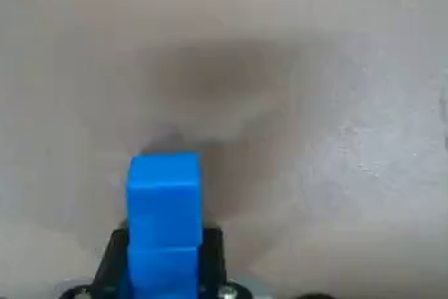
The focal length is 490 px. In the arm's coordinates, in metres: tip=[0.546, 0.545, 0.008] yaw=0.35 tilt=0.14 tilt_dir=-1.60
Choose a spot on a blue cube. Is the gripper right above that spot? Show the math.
Blue cube: pixel (163, 184)
Going straight down, the gripper lands at: (170, 249)
Error right in the picture ≈ 0.001 m
Error up in the picture ≈ 0.033 m
Picture right, in the arm's axes = (cos(yaw), sin(yaw)) = (cos(0.35), sin(0.35)) = (0.939, 0.343)
Picture up, in the arm's axes = (-sin(yaw), cos(yaw)) = (-0.343, 0.939)
Move = error right × picture right + error up × picture up = 0.001 × (0.939, 0.343) + 0.033 × (-0.343, 0.939) = (-0.010, 0.031) m
New position = tip + move = (0.546, 0.545) + (-0.010, 0.031) = (0.536, 0.576) m
Distance to move = √((-0.010)² + 0.031²) = 0.033 m
Lined up (within 0.02 m)? 0.033 ≥ 0.02, so no
